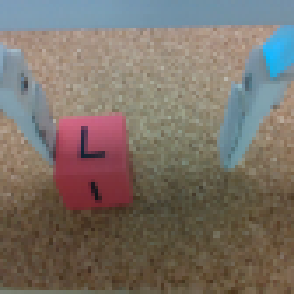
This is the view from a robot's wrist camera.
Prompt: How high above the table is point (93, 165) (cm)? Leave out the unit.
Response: 3.6

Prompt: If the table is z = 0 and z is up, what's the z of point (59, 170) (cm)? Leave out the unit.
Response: 3.6

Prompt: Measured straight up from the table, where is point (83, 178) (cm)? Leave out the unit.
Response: 3.2

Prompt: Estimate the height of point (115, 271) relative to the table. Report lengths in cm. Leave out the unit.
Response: 0.0

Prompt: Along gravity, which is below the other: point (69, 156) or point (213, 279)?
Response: point (213, 279)

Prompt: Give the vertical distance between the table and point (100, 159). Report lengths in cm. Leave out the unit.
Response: 3.6

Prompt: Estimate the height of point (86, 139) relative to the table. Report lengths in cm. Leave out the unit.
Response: 3.7

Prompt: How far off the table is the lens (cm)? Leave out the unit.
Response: 17.8

